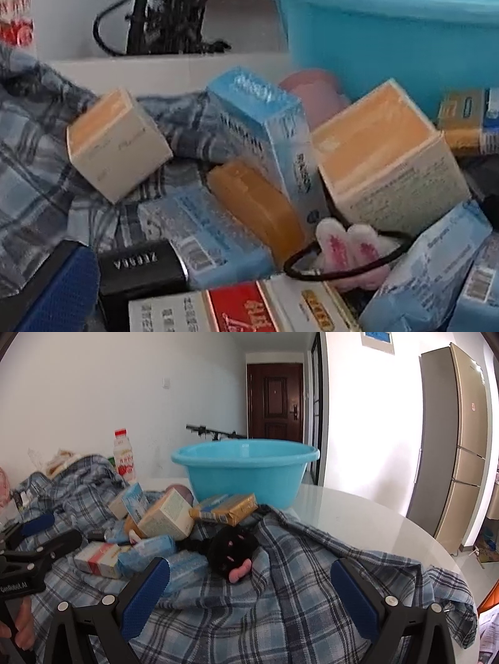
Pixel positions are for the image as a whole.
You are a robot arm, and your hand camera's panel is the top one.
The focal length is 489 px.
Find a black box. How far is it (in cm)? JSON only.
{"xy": [140, 268], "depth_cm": 19.7}
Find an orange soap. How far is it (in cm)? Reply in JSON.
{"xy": [256, 206], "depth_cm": 23.4}
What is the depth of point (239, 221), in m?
0.24
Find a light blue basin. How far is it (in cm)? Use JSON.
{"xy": [419, 20], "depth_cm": 29.2}
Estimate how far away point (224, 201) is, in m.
0.25
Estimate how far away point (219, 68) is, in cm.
52.3
